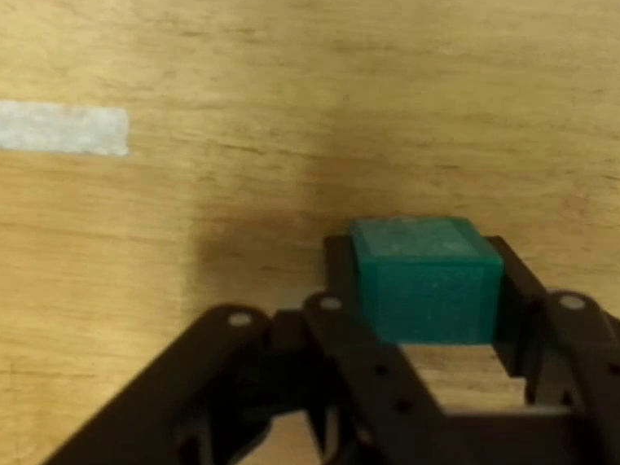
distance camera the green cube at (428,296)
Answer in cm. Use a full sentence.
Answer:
Measured from the camera, the green cube at (428,296) is 14.3 centimetres away.
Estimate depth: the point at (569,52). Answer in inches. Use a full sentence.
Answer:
Seen from the camera, the point at (569,52) lies at a depth of 6.3 inches.
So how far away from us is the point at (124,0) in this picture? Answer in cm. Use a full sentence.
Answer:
In this image, the depth of the point at (124,0) is roughly 15.3 centimetres.
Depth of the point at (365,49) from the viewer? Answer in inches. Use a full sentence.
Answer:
The depth of the point at (365,49) is 6.2 inches.
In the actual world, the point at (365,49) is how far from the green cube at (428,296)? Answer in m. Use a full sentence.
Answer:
Measured in 3D, the distance from the point at (365,49) to the green cube at (428,296) is 0.067 metres.
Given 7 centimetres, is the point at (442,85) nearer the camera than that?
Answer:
no
